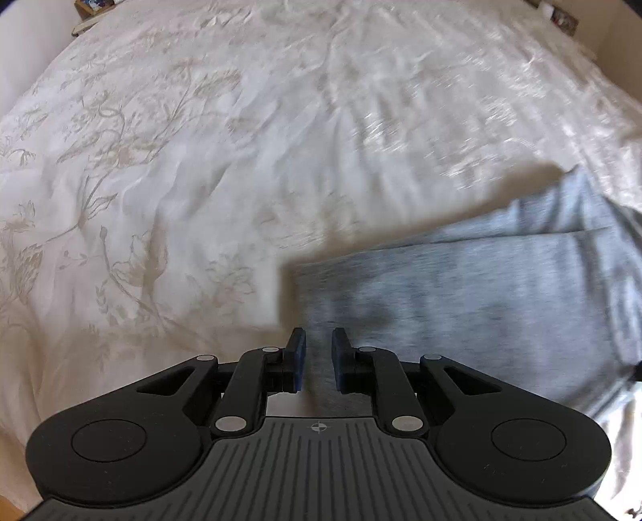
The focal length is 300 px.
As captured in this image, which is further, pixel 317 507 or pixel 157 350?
pixel 157 350

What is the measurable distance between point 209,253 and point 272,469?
7.20 inches

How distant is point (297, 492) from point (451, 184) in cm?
25.2

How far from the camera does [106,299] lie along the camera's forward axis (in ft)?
0.623

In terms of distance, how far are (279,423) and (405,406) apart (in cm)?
3.1

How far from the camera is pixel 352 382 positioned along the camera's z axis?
0.319 ft

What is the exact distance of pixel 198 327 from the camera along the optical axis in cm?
18.7

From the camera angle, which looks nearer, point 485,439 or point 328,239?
point 485,439

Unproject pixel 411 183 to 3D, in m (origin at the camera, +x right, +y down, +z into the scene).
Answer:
(0.071, -0.071, 0.233)

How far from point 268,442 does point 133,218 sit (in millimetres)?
231

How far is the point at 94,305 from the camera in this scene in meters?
0.187

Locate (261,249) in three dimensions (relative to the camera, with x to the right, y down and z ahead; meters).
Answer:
(-0.045, -0.014, 0.209)

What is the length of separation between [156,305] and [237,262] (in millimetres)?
69

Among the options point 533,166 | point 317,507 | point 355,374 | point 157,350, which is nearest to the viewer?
point 317,507

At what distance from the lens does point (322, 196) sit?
226 mm

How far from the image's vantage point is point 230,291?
0.649ft

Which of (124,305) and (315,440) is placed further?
(124,305)

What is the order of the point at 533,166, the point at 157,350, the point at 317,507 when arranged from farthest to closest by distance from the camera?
the point at 533,166, the point at 157,350, the point at 317,507

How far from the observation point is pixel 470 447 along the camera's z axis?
49 millimetres

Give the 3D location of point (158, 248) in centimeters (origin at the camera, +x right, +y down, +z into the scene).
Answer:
(-12.8, -1.7, 20.6)

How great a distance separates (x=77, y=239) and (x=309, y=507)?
0.927 ft

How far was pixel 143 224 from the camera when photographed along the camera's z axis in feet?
0.694

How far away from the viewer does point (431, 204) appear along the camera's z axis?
227 millimetres
